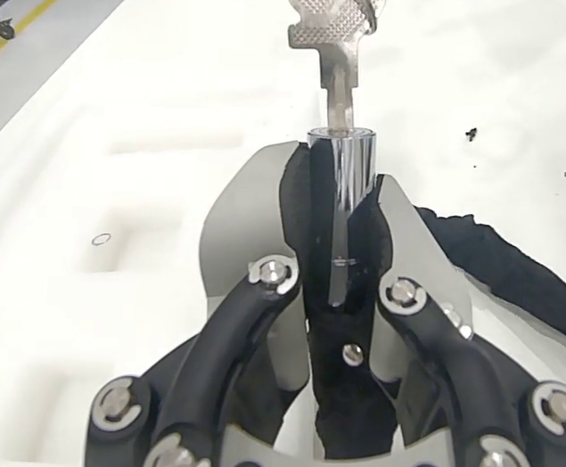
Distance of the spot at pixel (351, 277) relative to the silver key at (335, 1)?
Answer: Approximately 6.8cm.
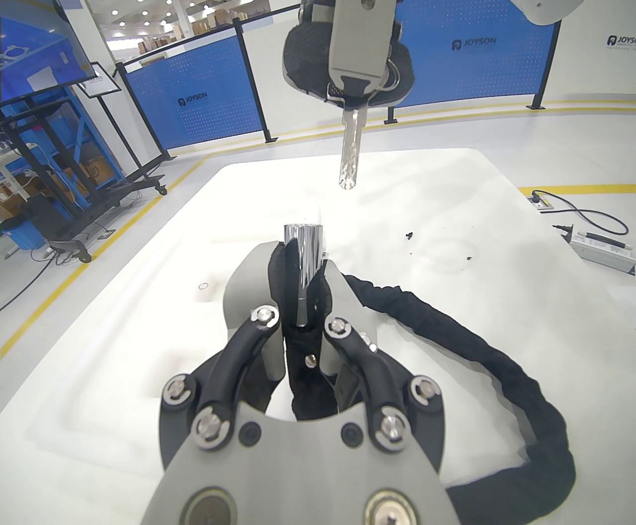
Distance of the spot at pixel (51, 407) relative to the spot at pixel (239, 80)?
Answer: Approximately 321.2cm.
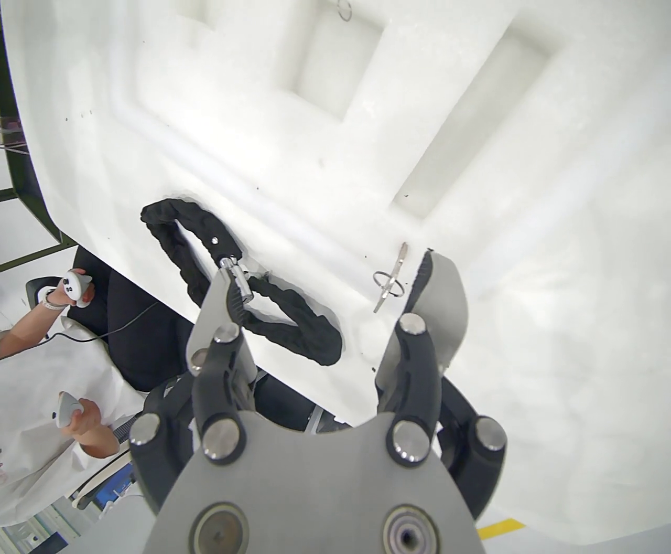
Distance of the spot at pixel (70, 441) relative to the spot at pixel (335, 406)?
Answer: Approximately 67.2cm.
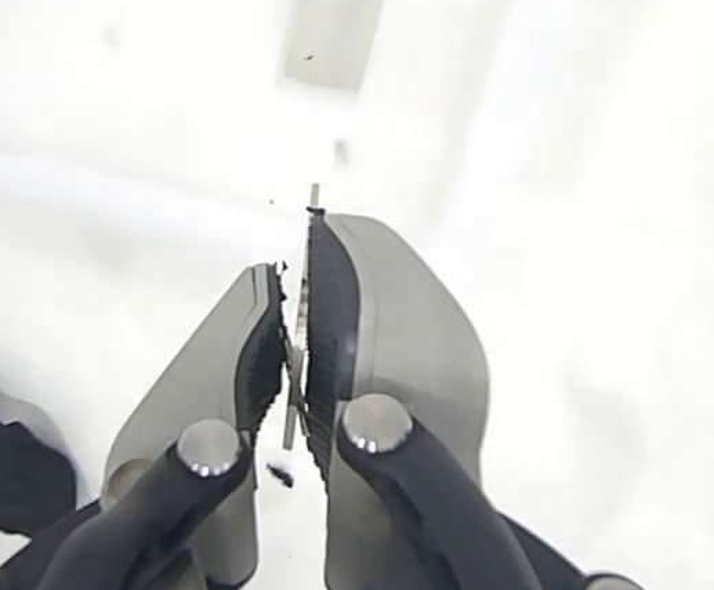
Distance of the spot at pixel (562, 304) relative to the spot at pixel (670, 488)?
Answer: Approximately 9.8cm.
